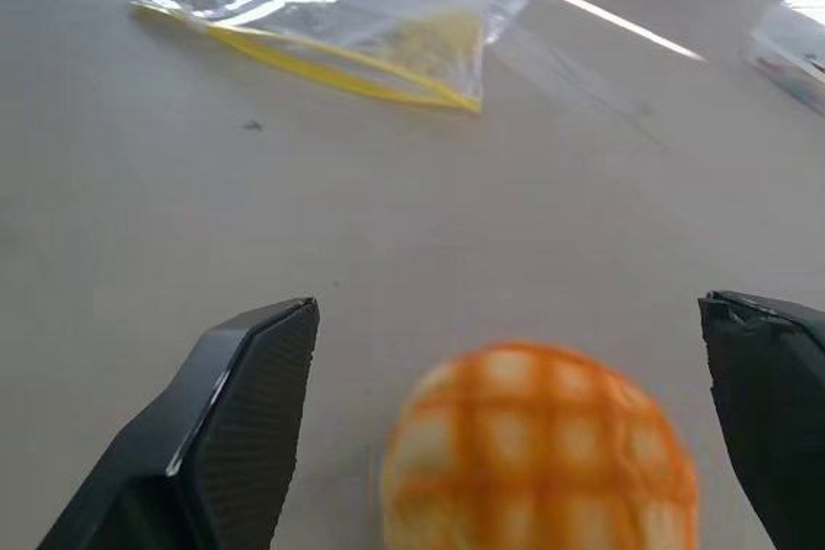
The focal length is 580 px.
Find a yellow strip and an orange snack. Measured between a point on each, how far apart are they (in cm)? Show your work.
Yellow strip: pixel (240, 40), depth ~ 32.0 cm
Orange snack: pixel (539, 480), depth ~ 14.1 cm
Offset in the image plane ~ 22.9 cm
Depth offset = 32.0 - 14.1 = 17.9 cm
Distance = sqrt(offset in the image plane**2 + depth offset**2) = sqrt(22.9**2 + 17.9**2) = 29.1 cm
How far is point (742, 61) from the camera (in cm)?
52.2
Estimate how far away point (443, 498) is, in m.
0.139
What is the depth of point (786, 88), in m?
0.496
